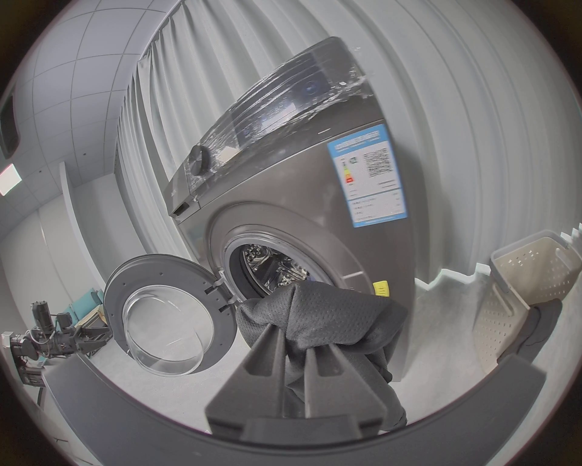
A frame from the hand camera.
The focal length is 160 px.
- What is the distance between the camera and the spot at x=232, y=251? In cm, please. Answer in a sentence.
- The z-distance from the camera to the spot at x=232, y=251 is 36.2 cm.
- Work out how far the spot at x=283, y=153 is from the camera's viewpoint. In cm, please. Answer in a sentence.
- The camera is separated from the spot at x=283, y=153 by 19.4 cm.
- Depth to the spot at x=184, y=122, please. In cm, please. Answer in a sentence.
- The spot at x=184, y=122 sits 81.7 cm from the camera.
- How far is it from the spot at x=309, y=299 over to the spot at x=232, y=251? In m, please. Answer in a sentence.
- The real-world distance between the spot at x=309, y=299 and the spot at x=232, y=251 is approximately 0.326 m.
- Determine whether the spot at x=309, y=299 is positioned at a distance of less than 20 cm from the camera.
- Yes
